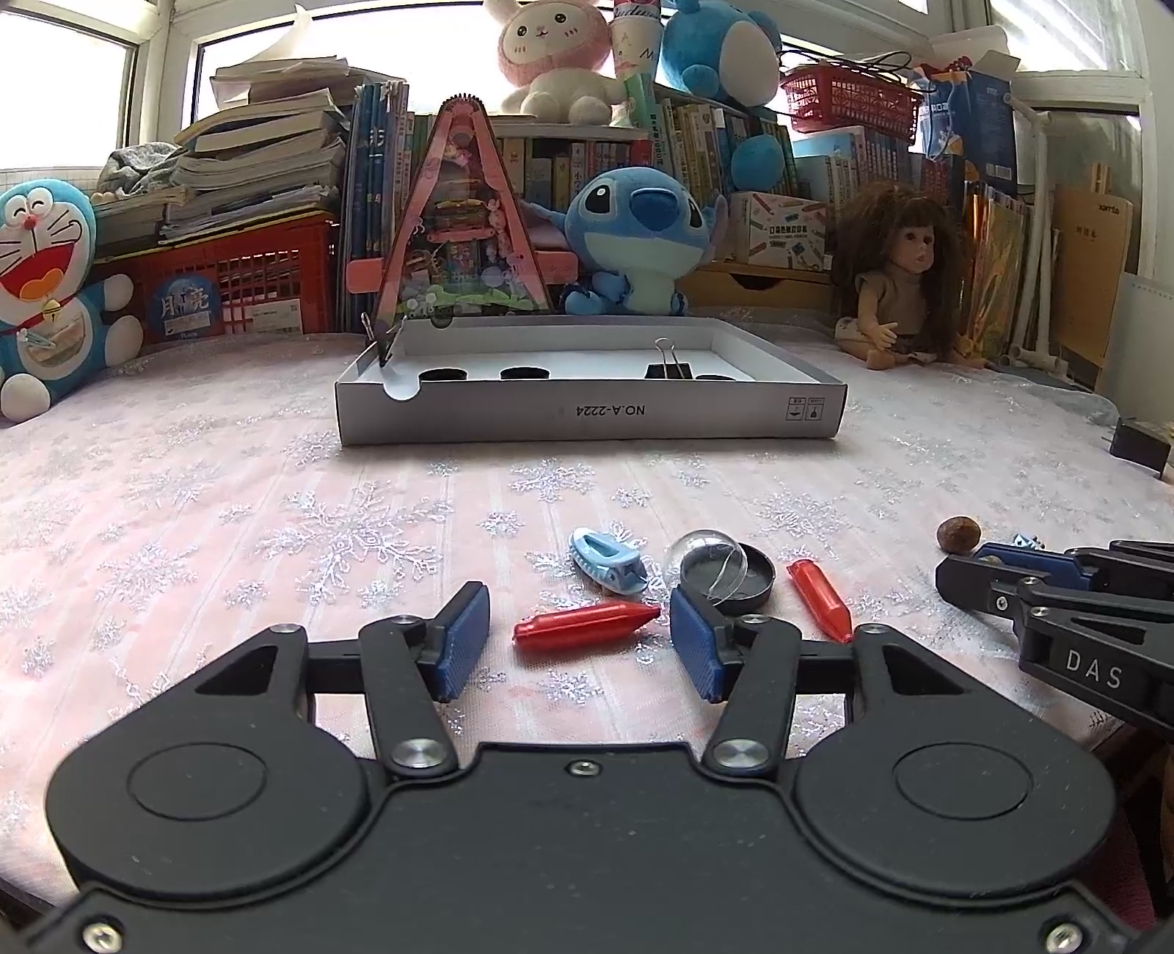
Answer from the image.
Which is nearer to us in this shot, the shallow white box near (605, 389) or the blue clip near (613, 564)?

the blue clip

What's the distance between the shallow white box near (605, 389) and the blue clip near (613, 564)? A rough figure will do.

13 cm

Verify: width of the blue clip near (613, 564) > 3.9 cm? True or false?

false

